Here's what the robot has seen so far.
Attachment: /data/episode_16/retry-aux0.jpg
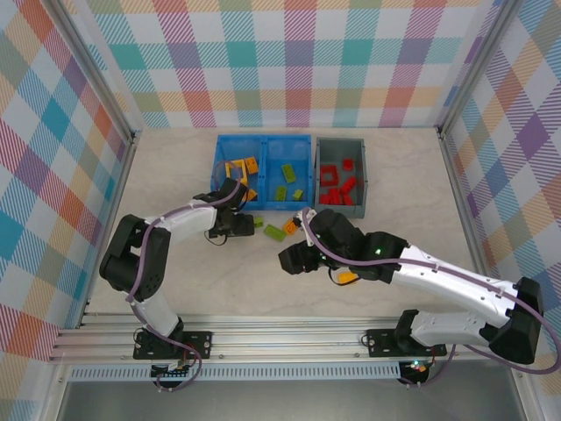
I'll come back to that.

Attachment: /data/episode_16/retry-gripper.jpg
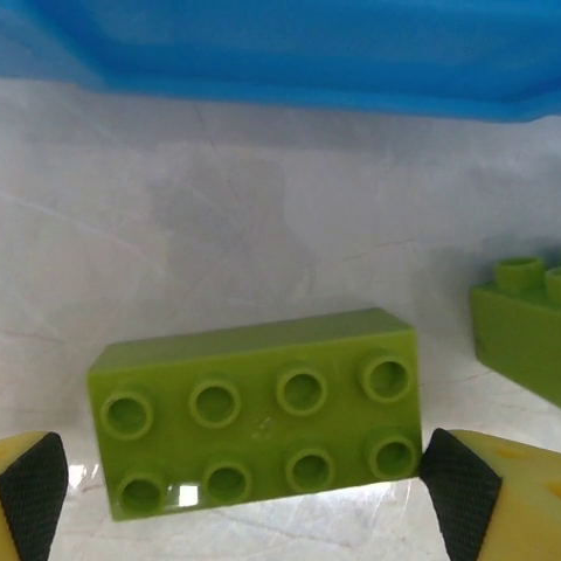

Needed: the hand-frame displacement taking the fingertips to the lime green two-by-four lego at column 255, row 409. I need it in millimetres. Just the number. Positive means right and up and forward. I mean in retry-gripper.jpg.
(2, 11, 1)
